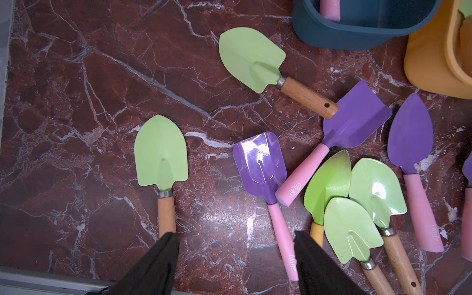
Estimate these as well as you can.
* **fingertips to the purple shovel near x=410, y=136 along approach axis:** 172 mm.
* **jaw tip to the green shovel near x=159, y=142 distance:** 195 mm.
* **left or right the purple shovel near x=410, y=136:** Right.
